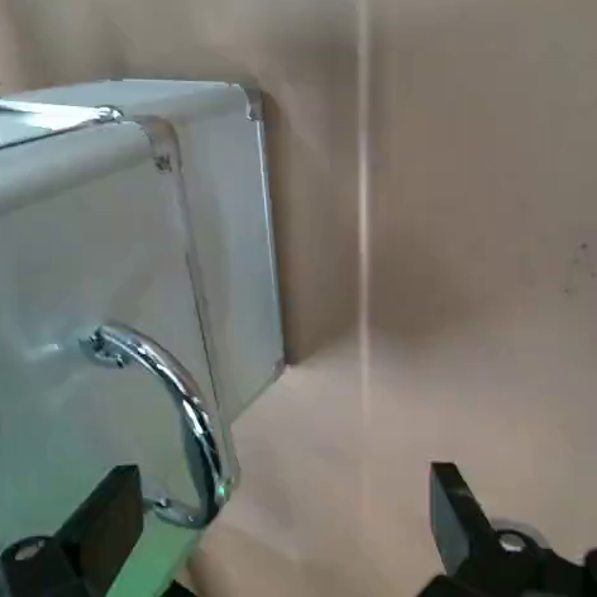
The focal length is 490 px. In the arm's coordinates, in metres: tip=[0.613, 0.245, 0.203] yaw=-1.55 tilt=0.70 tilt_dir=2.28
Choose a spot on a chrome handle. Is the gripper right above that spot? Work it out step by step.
Chrome handle: at (114, 344)
Where the gripper would land: (478, 245)
Error right in the image ≈ -0.098 m
Error up in the image ≈ 0.004 m
Image right, in the arm's axes = (cos(yaw), sin(yaw)) = (cos(-1.55), sin(-1.55)) = (0.021, -1.000)
Image up, in the arm's axes = (-sin(yaw), cos(yaw)) = (1.000, 0.021)
Move = error right × image right + error up × image up = -0.098 × (0.021, -1.000) + 0.004 × (1.000, 0.021) = (0.002, 0.098) m
Goal = tip + move = (0.613, 0.245) + (0.002, 0.098) = (0.615, 0.343) m
Length of the move = √(0.002² + 0.098²) = 0.098 m
Lined up (within 0.02 m)? 0.098 ≥ 0.02, so no
